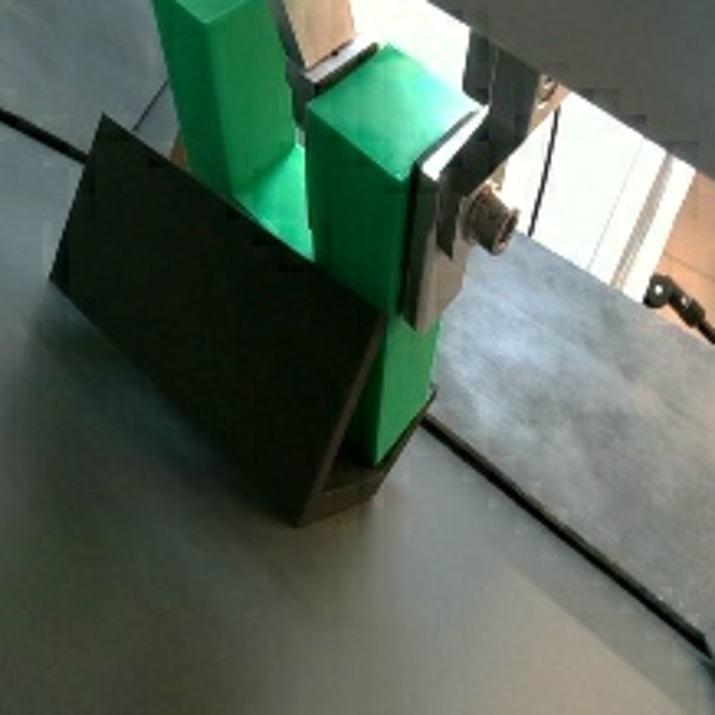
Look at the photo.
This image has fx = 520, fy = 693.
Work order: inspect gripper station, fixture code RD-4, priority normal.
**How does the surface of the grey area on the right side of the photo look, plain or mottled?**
It looks mottled, with cloudy lighter and darker patches.

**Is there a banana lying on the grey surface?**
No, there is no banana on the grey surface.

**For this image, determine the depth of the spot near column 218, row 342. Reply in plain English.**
About 15.1 centimeters from the camera.

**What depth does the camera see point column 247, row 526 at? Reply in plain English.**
Depth: 12.5 centimeters.

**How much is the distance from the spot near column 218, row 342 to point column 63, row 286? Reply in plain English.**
My estimate is 7.0 centimeters.

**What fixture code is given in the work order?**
RD-4

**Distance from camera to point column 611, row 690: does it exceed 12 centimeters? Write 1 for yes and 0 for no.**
1

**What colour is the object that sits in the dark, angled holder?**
Green

